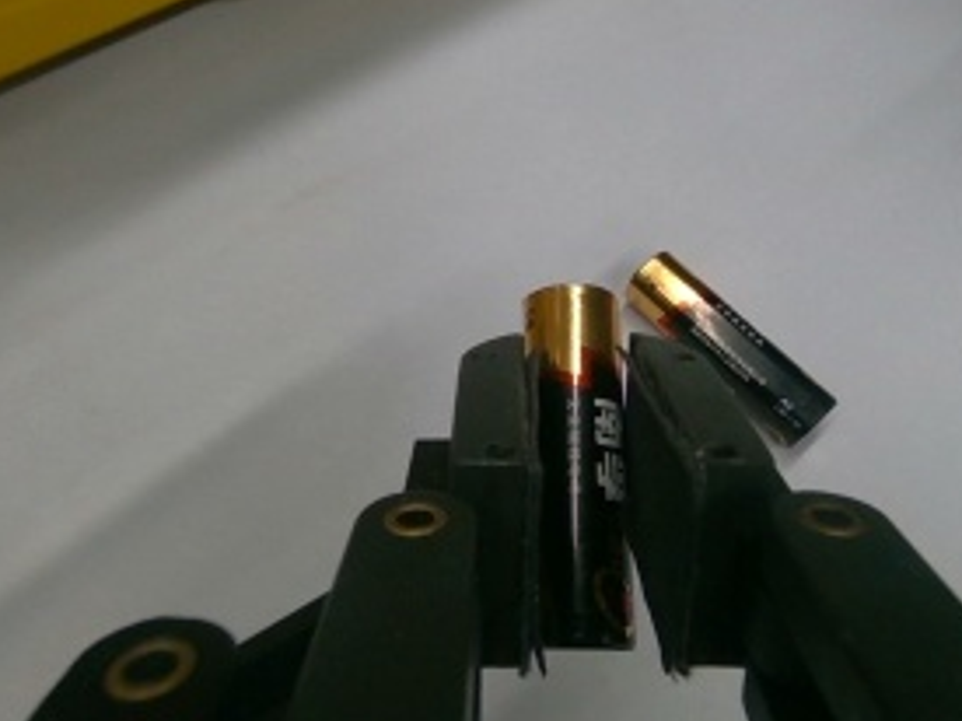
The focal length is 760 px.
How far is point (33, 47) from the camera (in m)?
0.18
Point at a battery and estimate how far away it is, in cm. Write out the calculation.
Pixel: (788, 400)
Edge pixels: (642, 266), (813, 427)
Size in pixels = √((813 - 642)² + (427 - 266)²) = 235 px
Actual size ≈ 4.9 cm
Distance = focal length · actual size / size in pixels = 760 · 4.9 / 235 = 15.8 cm
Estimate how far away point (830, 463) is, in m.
0.16
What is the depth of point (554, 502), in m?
0.09
